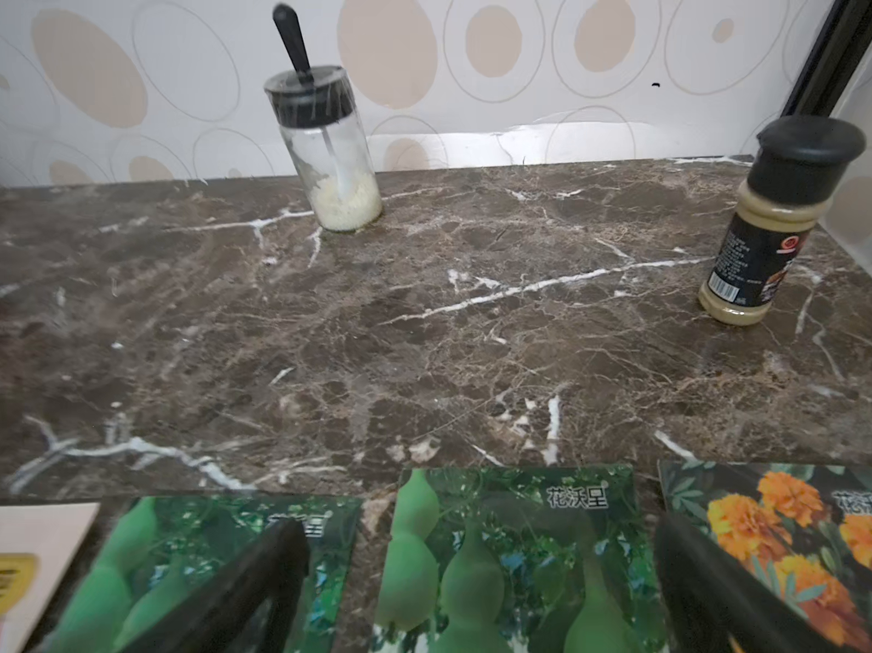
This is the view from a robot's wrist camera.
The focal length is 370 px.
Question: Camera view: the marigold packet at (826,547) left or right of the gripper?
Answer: Right.

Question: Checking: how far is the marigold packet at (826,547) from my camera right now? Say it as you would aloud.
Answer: Sixteen centimetres.

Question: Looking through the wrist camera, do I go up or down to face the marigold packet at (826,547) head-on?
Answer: Down.

